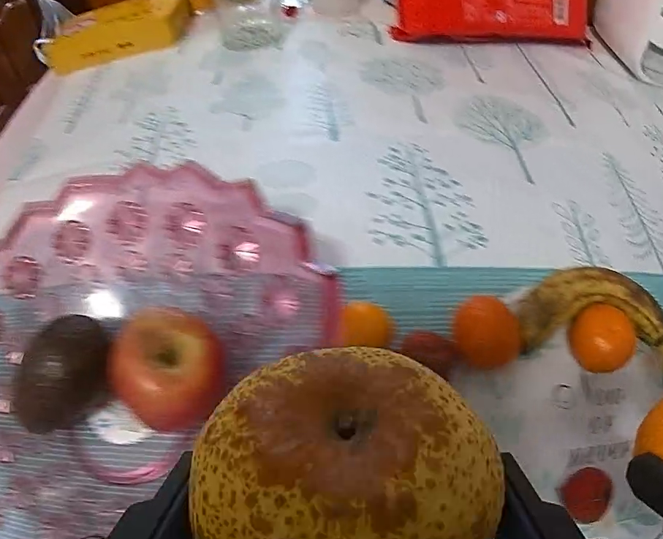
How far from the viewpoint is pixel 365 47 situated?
1.572ft

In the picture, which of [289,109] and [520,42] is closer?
[289,109]

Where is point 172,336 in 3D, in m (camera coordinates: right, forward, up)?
(-0.080, 0.215, -0.032)

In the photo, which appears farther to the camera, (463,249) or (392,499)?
(463,249)

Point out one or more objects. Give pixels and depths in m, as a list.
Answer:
- speckled pear (346,490): 0.068 m
- dark fruit (63,373): 0.212 m
- banana (600,295): 0.265 m
- red apple (165,366): 0.206 m

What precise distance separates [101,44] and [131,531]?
0.594m

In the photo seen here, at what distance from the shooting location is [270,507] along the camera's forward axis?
6.8 cm

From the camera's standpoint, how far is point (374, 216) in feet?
1.092

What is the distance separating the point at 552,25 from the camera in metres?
0.480

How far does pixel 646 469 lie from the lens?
107 mm

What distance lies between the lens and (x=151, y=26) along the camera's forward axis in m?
0.473

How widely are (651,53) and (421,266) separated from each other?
50.4 cm

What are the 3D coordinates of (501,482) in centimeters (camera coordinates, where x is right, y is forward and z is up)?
(3.6, 8.2, -4.4)

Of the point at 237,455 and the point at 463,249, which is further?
the point at 463,249

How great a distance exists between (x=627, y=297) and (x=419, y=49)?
36.6 cm

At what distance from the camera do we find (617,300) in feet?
0.866

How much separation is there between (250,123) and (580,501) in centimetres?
39.1

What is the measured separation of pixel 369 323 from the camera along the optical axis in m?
0.253
